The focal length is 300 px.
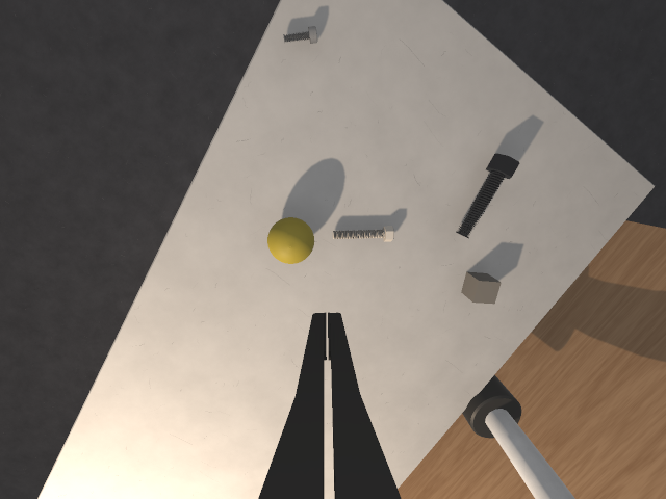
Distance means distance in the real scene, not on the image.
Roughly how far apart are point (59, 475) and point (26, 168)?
0.948 m

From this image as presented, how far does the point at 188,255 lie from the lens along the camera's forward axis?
1.286 feet

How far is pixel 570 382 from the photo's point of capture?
0.563m

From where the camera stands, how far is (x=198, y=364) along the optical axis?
1.447 ft

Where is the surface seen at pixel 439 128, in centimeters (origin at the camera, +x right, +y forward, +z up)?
(13.3, 37.5, 15.1)

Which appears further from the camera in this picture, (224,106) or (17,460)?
(17,460)

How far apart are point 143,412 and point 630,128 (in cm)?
167.3

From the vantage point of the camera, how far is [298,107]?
353 millimetres

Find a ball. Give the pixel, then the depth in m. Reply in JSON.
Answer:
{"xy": [290, 240], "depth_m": 0.341}

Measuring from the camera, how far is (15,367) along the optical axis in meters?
1.150

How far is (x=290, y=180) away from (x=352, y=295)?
0.596 feet

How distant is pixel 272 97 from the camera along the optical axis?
0.347 meters

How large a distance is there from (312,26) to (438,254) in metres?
0.316

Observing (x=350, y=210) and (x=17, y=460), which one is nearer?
(x=350, y=210)

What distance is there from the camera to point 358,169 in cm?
38.1

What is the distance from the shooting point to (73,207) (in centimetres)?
100.1

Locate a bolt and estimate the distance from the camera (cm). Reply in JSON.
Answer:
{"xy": [366, 234], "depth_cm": 39.1}

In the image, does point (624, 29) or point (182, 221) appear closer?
point (182, 221)

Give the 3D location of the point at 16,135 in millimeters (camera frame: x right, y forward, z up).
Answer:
(-975, 925, 351)

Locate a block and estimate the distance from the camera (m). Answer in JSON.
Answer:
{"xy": [481, 287], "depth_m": 0.410}
